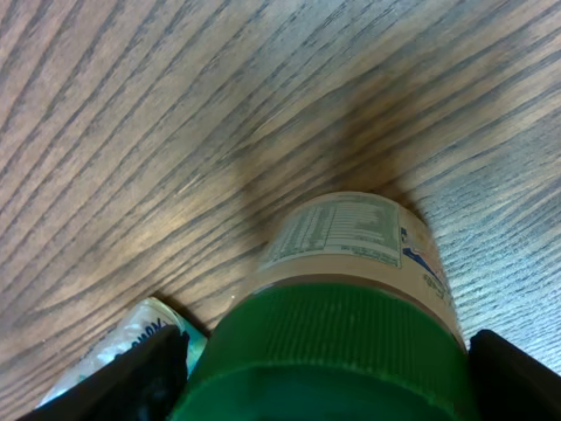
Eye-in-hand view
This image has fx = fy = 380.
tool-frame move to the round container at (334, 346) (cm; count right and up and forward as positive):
(+0.0, +2.3, -2.3)
